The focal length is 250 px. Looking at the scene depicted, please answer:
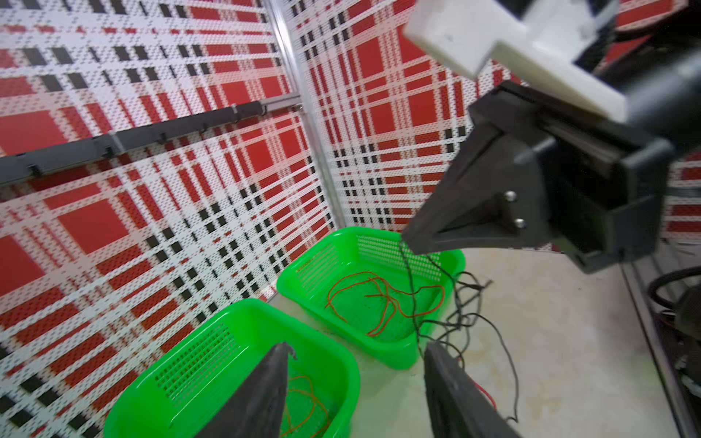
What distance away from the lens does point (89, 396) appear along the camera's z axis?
0.440 metres

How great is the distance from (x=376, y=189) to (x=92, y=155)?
64.4 centimetres

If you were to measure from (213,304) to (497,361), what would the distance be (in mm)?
619

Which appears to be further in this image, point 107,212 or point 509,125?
point 107,212

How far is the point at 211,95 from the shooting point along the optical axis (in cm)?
57.5

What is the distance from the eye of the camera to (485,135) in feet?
0.449

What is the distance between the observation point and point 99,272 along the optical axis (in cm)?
44.1

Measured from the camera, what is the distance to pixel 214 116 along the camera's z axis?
1.797 ft

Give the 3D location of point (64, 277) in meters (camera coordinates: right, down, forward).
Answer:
(-0.480, 0.094, 0.407)

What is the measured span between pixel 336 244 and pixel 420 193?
284 mm

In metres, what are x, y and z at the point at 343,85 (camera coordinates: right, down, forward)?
(-0.032, -0.351, 0.705)

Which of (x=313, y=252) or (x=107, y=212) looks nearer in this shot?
(x=107, y=212)

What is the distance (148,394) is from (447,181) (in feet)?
1.914

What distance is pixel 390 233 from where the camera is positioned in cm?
61.1

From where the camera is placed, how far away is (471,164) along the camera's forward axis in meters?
0.137

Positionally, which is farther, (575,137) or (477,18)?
(575,137)

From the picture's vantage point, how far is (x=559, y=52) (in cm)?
9.4

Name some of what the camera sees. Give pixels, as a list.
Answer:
- black cable (409, 281)
